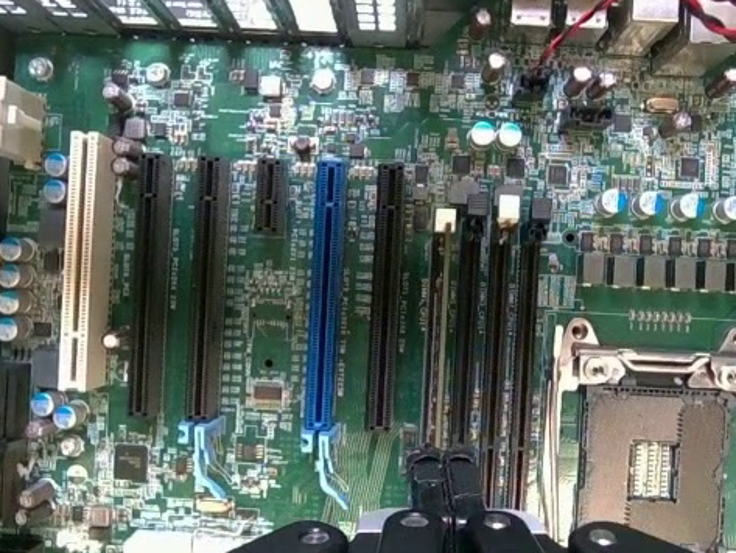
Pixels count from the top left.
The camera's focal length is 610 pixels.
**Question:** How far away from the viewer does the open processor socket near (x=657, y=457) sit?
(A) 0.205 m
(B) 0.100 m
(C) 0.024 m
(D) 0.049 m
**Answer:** (A) 0.205 m

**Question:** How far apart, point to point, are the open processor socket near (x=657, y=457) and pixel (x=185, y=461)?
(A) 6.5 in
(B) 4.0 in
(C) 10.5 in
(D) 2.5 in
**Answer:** (A) 6.5 in

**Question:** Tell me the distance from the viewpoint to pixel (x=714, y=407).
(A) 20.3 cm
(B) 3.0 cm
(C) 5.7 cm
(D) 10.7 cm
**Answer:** (A) 20.3 cm

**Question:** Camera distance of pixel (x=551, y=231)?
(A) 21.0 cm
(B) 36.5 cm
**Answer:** (A) 21.0 cm

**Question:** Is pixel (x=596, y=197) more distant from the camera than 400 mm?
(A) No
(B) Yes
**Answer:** (A) No

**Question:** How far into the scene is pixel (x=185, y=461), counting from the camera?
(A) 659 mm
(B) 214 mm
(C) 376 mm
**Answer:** (B) 214 mm

